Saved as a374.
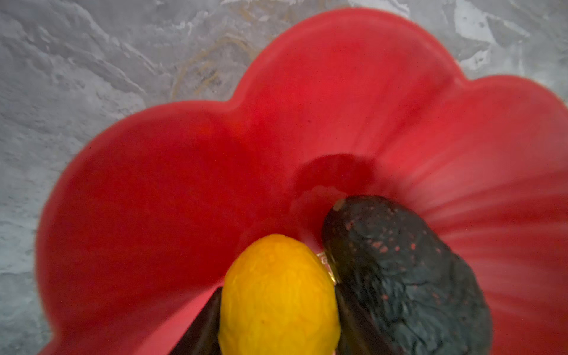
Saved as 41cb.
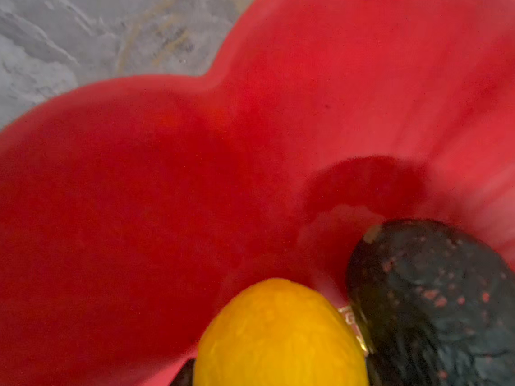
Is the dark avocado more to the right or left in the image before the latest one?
right
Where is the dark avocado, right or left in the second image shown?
right
